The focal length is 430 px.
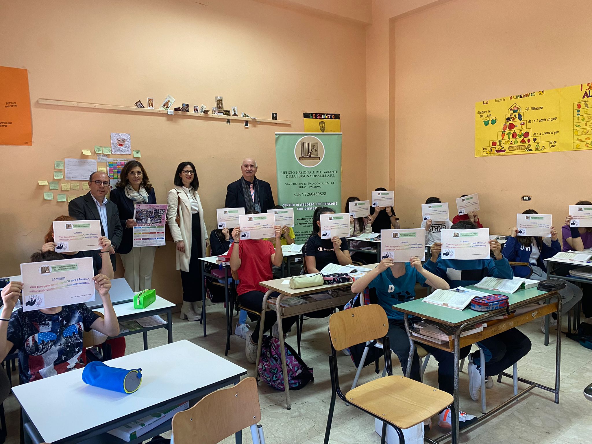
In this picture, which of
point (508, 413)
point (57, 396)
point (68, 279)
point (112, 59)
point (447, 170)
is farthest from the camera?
point (447, 170)

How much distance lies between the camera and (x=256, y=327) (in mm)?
3525

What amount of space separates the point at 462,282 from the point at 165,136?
3659 mm

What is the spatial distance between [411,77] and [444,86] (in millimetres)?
610

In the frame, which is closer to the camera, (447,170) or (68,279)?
(68,279)

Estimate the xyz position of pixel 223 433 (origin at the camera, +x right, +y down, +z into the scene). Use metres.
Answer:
(-0.23, 0.68, 1.37)

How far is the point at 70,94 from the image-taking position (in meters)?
4.40

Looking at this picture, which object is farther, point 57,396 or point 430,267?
point 430,267

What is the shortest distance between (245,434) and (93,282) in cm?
130

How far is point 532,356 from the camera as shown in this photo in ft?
11.6

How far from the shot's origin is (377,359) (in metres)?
2.87

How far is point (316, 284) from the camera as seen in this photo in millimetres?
2945

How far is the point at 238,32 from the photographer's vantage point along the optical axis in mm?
5555

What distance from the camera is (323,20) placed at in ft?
21.0

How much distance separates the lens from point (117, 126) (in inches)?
185

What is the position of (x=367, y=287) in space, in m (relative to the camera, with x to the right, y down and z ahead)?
(0.48, 0.43, 2.85)

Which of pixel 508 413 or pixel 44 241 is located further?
pixel 44 241

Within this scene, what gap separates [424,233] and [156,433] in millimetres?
1910

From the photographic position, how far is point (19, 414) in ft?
8.95

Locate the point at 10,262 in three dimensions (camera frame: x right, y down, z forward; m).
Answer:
(-2.76, 0.39, 4.14)

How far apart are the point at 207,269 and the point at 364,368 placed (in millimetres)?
1857

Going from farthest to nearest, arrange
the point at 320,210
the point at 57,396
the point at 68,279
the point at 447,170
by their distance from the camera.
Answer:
the point at 447,170, the point at 320,210, the point at 68,279, the point at 57,396

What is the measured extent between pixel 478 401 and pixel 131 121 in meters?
4.29
